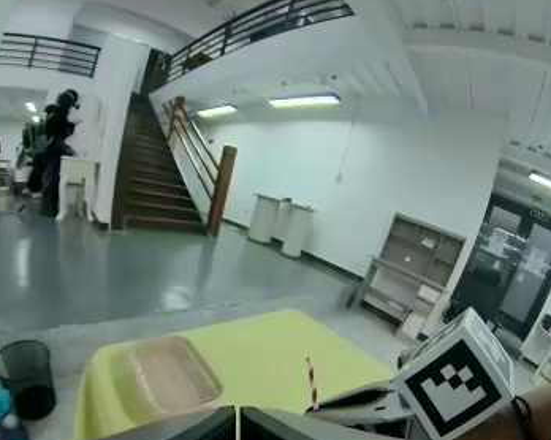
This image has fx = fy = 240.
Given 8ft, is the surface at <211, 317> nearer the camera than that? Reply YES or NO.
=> YES.
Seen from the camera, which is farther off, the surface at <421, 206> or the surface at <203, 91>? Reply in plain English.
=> Of the two, the surface at <421, 206> and the surface at <203, 91>, the farther is the surface at <203, 91>.
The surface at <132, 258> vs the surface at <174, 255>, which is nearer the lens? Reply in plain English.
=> The nearer to the camera, of the surface at <132, 258> and the surface at <174, 255>, is the surface at <132, 258>.
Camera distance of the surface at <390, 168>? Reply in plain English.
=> Measured from the camera, the surface at <390, 168> is 10.7ft away.
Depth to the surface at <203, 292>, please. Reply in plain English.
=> From the lens, the surface at <203, 292> is about 5.2ft away.
